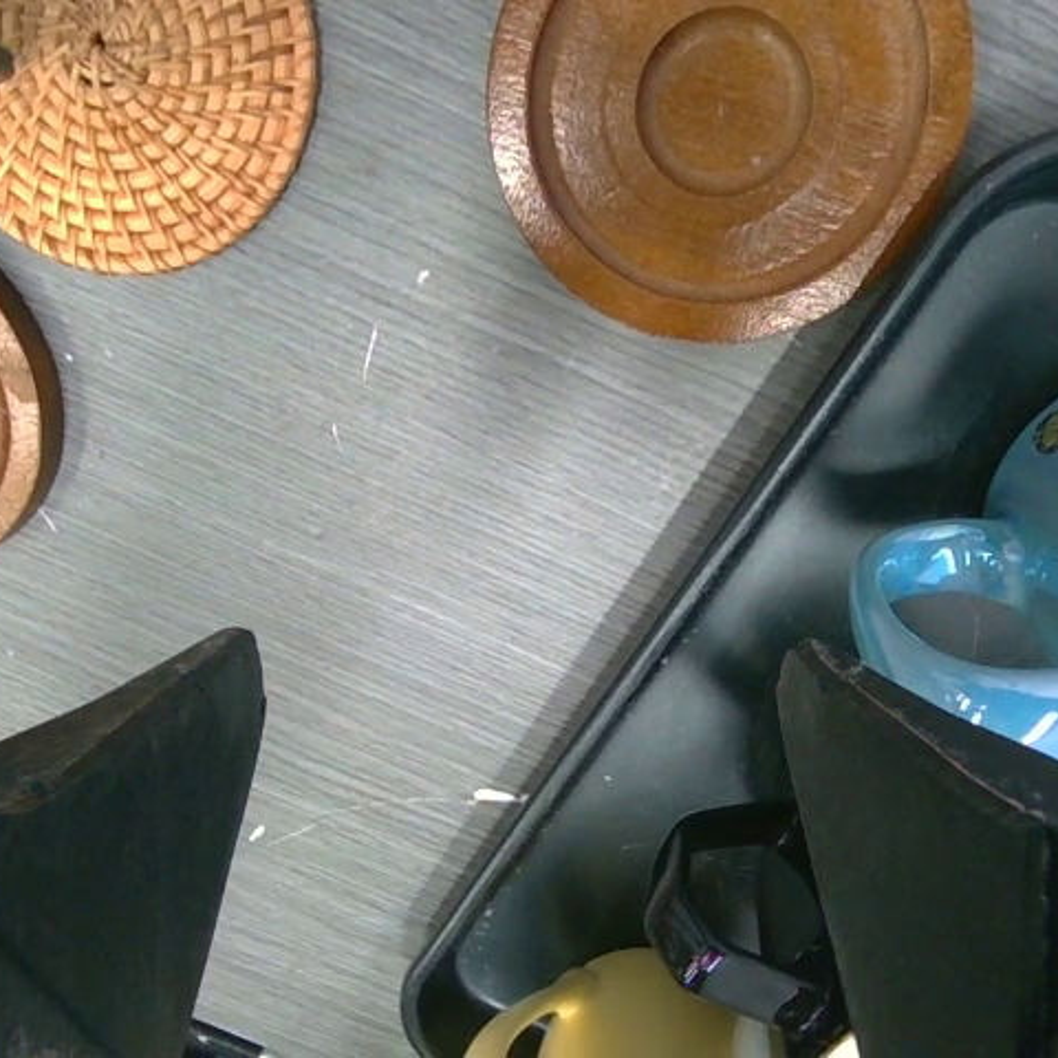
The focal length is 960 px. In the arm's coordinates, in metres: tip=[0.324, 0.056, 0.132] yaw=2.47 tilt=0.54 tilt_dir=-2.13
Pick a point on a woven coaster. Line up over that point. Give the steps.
Woven coaster: at (124, 155)
Going straight down, the gripper lands at: (553, 459)
Error right in the image ≈ -0.108 m
Error up in the image ≈ 0.079 m
Image right, in the arm's axes = (cos(yaw), sin(yaw)) = (cos(2.47), sin(2.47)) = (-0.783, 0.622)
Image up, in the arm's axes = (-sin(yaw), cos(yaw)) = (-0.622, -0.783)
Move = error right × image right + error up × image up = -0.108 × (-0.783, 0.622) + 0.079 × (-0.622, -0.783) = (0.035, -0.129) m
New position = tip + move = (0.324, 0.056) + (0.035, -0.129) = (0.359, -0.073) m
Length of the move = √(0.035² + (-0.129)²) = 0.134 m
Lined up before moving (within 0.02 m)? 0.134 ≥ 0.02, so no
